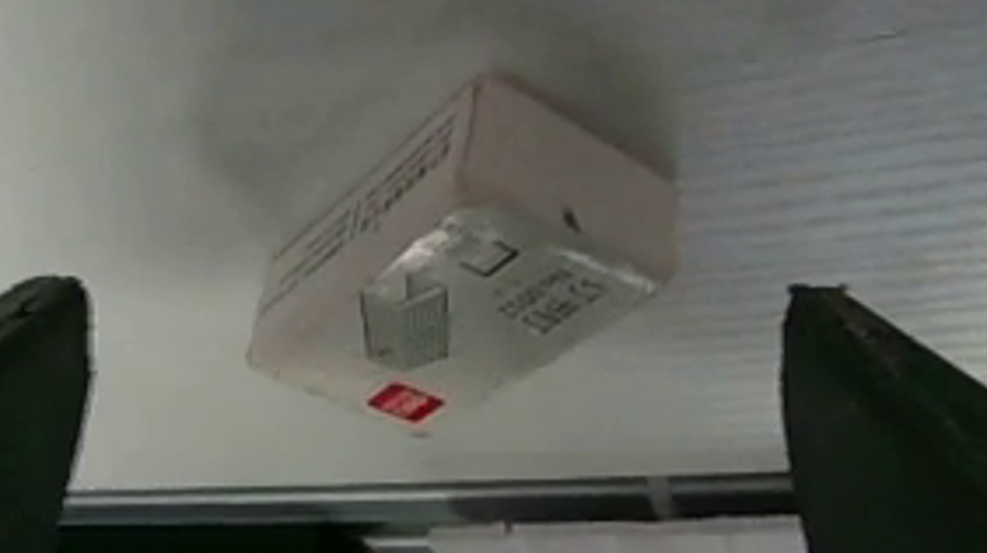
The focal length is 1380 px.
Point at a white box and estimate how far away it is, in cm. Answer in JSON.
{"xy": [509, 232], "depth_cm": 15.7}
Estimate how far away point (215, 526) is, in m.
0.267
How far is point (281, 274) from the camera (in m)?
0.190
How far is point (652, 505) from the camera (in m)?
0.234
